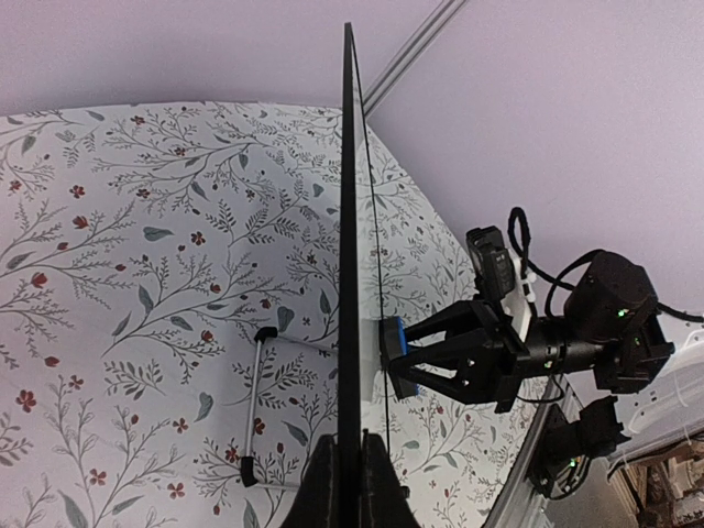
Estimate the distance from the camera to the spot at x=328, y=103. Tell me briefly.
Answer: 750 millimetres or so.
I'd like the distance from the camera to the spot at x=91, y=486. Tell me briefly.
Answer: I'd say 194 millimetres.
What depth does the camera see the spot at x=271, y=327 at? Tell me briefly.
Answer: 366 millimetres, roughly.
What's the depth to the spot at x=253, y=343? Tell me briefly.
Answer: 348 millimetres, roughly.
